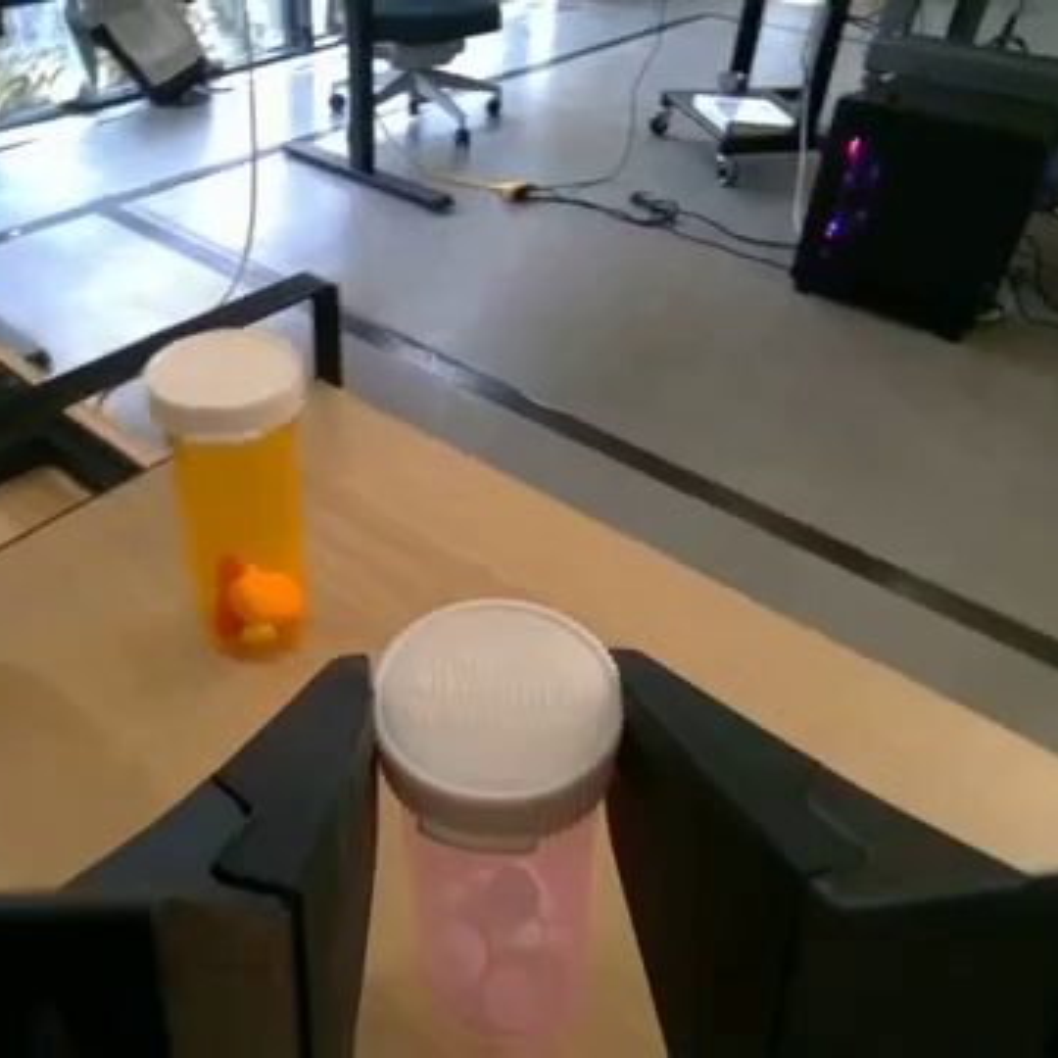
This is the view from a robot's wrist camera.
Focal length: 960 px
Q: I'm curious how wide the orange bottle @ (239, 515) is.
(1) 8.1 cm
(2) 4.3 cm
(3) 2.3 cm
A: 3
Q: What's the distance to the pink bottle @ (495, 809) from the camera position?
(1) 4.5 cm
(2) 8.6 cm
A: 2
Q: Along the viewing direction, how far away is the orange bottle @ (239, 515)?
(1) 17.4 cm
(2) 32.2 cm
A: 1
